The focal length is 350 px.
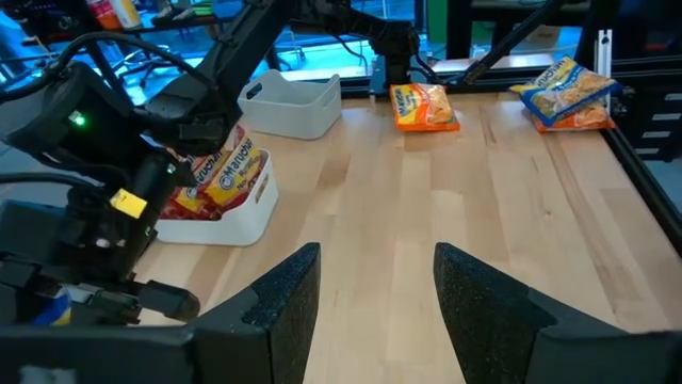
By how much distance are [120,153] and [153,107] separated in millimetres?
65

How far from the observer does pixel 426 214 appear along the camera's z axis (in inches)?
20.07

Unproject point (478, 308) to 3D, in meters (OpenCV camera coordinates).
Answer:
(0.030, 0.025, 0.077)

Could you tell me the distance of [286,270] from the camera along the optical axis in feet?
0.27

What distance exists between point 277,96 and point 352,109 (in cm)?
18.1

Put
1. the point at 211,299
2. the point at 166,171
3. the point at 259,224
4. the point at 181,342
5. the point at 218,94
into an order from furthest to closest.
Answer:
the point at 259,224 > the point at 211,299 > the point at 218,94 > the point at 166,171 > the point at 181,342

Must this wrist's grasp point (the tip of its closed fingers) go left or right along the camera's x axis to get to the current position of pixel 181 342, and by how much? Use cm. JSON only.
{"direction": "left", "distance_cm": 2.7}

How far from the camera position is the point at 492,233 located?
46.8 cm

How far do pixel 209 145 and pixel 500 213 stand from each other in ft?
1.29

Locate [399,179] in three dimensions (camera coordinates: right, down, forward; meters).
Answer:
(0.091, -0.026, 0.575)

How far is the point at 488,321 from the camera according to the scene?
2.86 inches

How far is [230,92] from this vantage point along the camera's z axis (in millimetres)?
370

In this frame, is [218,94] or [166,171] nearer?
[166,171]

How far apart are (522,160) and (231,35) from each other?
1.558ft

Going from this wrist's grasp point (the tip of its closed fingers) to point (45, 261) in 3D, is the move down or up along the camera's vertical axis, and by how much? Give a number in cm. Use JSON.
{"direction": "down", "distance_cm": 2.8}

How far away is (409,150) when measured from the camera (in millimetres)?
628

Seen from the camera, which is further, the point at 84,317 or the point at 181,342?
the point at 84,317

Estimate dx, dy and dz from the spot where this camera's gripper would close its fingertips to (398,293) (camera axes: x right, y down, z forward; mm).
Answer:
(56, 101, 313)

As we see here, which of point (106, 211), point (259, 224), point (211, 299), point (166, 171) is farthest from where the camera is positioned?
point (259, 224)

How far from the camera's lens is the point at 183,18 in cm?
189.2

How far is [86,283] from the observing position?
0.844 feet

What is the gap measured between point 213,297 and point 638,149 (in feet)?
2.98

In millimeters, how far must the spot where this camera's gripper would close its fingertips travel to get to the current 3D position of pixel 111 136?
271

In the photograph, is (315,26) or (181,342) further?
(315,26)

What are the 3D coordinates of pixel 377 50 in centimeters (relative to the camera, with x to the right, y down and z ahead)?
(6.6, -28.4, 67.7)

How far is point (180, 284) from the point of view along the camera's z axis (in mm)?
478

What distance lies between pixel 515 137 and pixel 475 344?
2.035 ft
